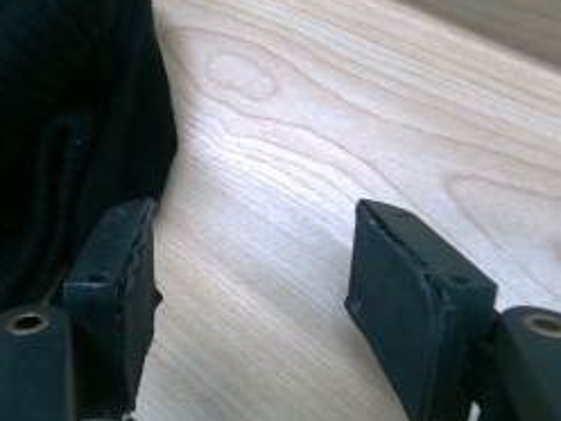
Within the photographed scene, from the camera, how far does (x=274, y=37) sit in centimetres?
15.2

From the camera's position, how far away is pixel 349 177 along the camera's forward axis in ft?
0.45

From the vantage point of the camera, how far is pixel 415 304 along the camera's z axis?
0.259 feet

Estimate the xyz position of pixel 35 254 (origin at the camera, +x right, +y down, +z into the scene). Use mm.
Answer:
(-58, 10, 109)

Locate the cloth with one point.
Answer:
(14, 105)

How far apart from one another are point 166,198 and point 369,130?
0.198 ft

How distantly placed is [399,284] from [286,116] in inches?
2.90

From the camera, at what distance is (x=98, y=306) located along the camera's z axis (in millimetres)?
66

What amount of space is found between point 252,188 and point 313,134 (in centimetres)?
2.3

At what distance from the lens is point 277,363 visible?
0.12 m

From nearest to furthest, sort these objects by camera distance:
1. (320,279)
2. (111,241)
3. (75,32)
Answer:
1. (111,241)
2. (75,32)
3. (320,279)

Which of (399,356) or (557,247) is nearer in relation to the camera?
(399,356)

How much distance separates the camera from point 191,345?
0.13m

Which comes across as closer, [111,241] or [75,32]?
[111,241]

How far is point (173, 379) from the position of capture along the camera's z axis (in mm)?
125

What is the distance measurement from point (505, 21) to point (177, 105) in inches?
3.74

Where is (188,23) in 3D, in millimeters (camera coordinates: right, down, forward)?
(-30, -61, 157)

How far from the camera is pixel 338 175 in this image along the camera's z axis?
136 mm
